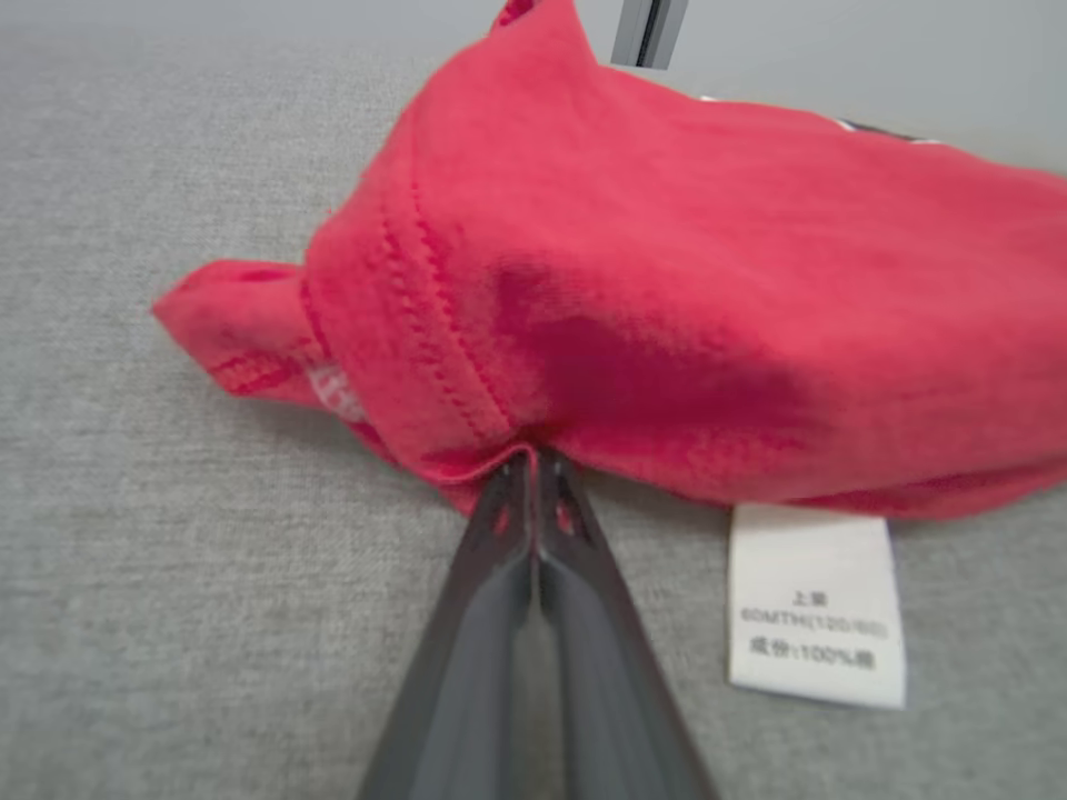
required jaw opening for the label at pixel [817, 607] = 3 centimeters
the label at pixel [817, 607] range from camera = 9 centimeters
